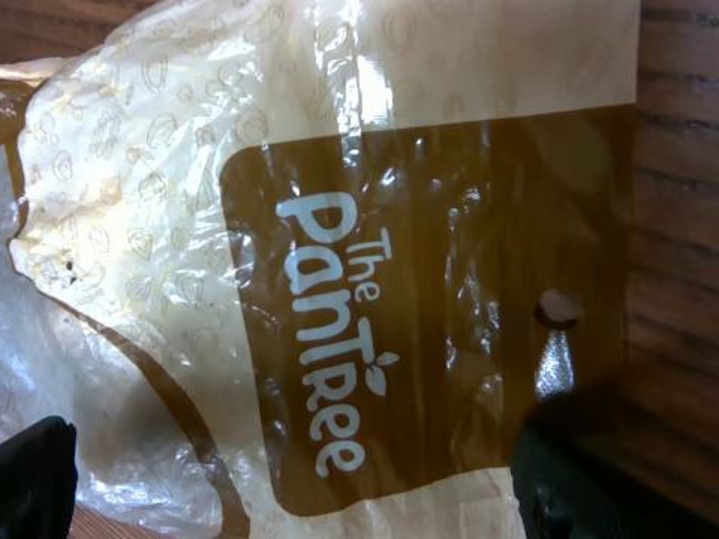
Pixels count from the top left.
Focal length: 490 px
10 centimeters: is pixel <626, 166> farther than that from the camera?
Answer:
No.
i need the depth for pixel <113, 131>
Answer:
Roughly 8.6 centimeters.
Tell me the distance from the viewpoint to pixel <611, 201>.
Answer:
Roughly 8.3 centimeters.
depth from camera for pixel <181, 463>
Answer:
Roughly 9.9 centimeters.
